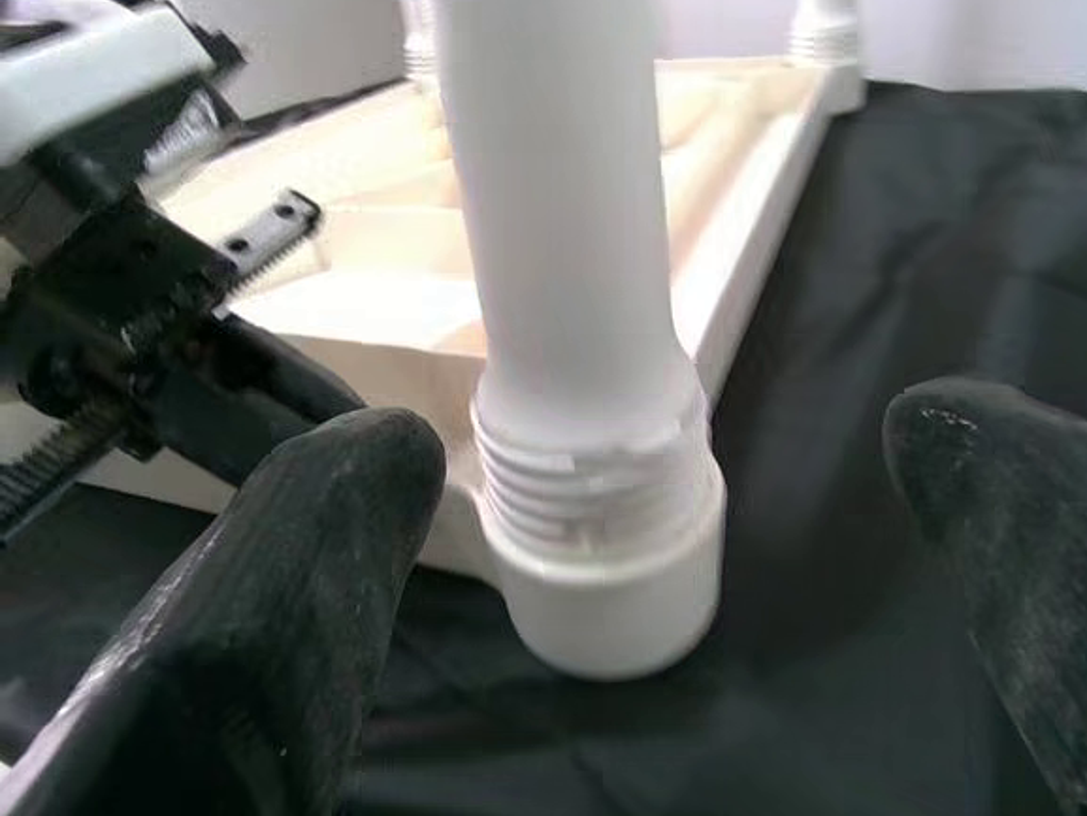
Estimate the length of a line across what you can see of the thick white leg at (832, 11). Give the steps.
Real span ≈ 3.9 cm
Edges: (798, 12), (856, 11)
Apparent span = √((856 − 798)² + (12 − 11)²) = 58 px
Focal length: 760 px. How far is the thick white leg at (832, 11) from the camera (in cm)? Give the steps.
Distance from the camera = focal length × real span ÷ apparent span = 760 × 3.9 ÷ 58 = 51.1 cm
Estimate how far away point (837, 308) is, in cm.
29.2
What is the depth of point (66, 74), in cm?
12.2
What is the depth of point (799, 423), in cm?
23.5
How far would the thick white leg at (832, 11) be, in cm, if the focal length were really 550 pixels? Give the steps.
Distance from the camera = focal length × real span ÷ apparent span = 550 × 3.9 ÷ 58 = 37.0 cm
